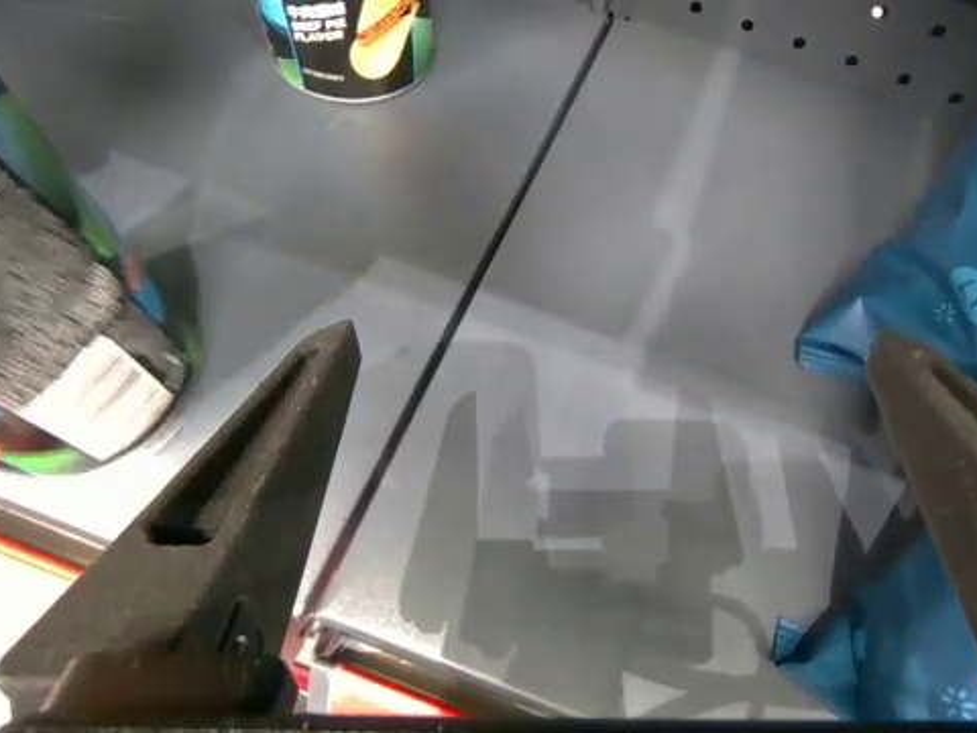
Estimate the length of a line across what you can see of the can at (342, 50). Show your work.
Physical size ≈ 6.4 cm
Endpoints: (271, 50), (432, 50)
Size in the image = 432 - 271 = 161 px
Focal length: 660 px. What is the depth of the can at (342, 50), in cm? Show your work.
Distance = focal length * physical size / size in the image = 660 * 6.4 / 161 = 26.2 cm
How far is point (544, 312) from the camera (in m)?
0.239
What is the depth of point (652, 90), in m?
0.300
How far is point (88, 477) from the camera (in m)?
0.198
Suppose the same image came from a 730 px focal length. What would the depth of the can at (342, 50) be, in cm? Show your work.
Distance = focal length * physical size / size in the image = 730 * 6.4 / 161 = 29.0 cm
